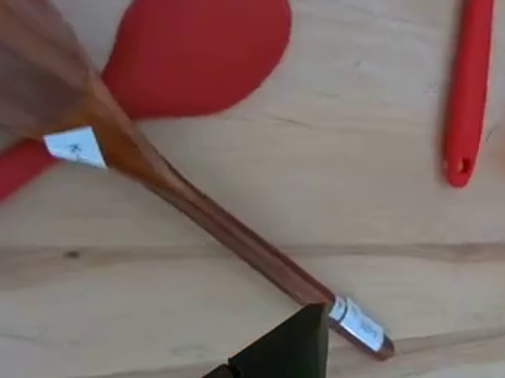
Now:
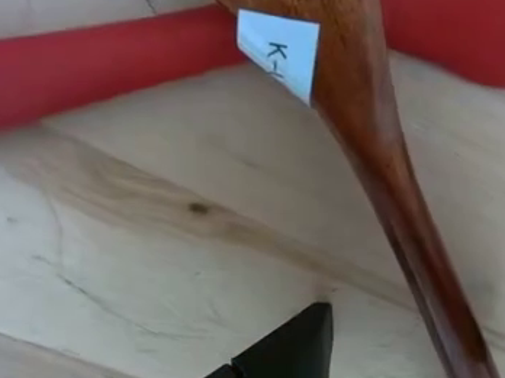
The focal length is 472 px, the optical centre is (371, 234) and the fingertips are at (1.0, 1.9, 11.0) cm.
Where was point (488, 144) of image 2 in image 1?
[223, 145]
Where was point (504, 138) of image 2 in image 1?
[232, 136]
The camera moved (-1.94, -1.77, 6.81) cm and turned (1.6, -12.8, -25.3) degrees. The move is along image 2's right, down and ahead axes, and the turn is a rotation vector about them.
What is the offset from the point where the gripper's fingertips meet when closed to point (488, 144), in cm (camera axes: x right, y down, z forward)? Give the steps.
Match in image 1: (223, 145)
Lens distortion: small
Corrected for the turn = (223, 145) rotated by (-1.6, 12.8, 25.3) degrees = (377, 131)
Disparity in x = 377 - 488 = -111 px
Pixels from centre = 377 - 371 = 6 px
Depth = (focal length * move right - pixels from centre * move ahead) / disparity = (472 * (-1.94) - 6 * 6.81) / (-111) = (-915.68 - 40.86) / (-111) = -956.54 / (-111) = 8.6 cm
Right of the camera = (x - centre x) * depth / focal length = (488 - 371) * 8.6 / 472 = 2.1 cm
Down from the camera = (y - centre y) * depth / focal length = (144 - 234) * 8.6 / 472 = -1.6 cm
Offset = (right, down, depth) - fingertips = (2.1, -1.6, 8.6) - (1.0, 1.9, 11.0) = (1.1, -3.5, -2.4) cm
If I closed now, would that point be between the fingertips? no
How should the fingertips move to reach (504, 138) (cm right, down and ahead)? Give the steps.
Match in image 1: (232, 136)
Lens distortion: small
Corrected for the turn = (232, 136) rotated by (-1.6, 12.8, 25.3) degrees = (388, 126)
Disparity in x = 388 - 504 = -116 px
Pixels from centre = 388 - 371 = 17 px
Depth = (focal length * move right - pixels from centre * move ahead) / disparity = (472 * (-1.94) - 17 * 6.81) / (-116) = (-915.68 - 115.77) / (-116) = -1031.45 / (-116) = 8.9 cm
Right of the camera = (x - centre x) * depth / focal length = (504 - 371) * 8.9 / 472 = 2.5 cm
Down from the camera = (y - centre y) * depth / focal length = (138 - 234) * 8.9 / 472 = -1.8 cm
Offset = (right, down, depth) - fingertips = (2.5, -1.8, 8.9) - (1.0, 1.9, 11.0) = (1.5, -3.7, -2.1) cm
If I closed now, would that point be between the fingertips? no
